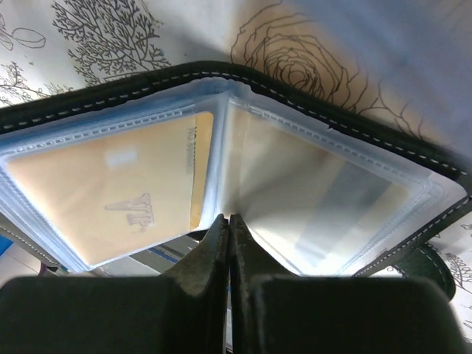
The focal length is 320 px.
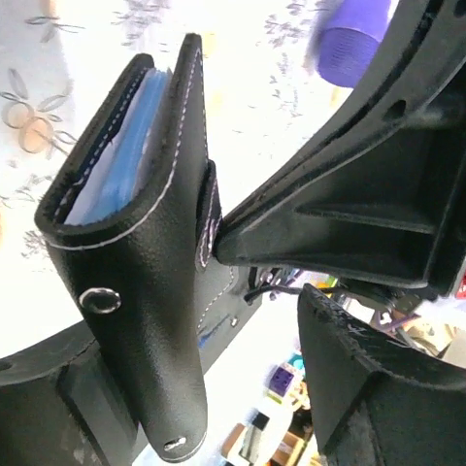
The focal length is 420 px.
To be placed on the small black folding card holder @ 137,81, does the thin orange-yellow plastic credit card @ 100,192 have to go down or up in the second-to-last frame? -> up
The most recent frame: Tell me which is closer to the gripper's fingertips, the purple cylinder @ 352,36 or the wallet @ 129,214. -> the wallet
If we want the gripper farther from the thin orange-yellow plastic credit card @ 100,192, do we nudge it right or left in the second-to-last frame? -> right
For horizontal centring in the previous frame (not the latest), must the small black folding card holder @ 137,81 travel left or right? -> right
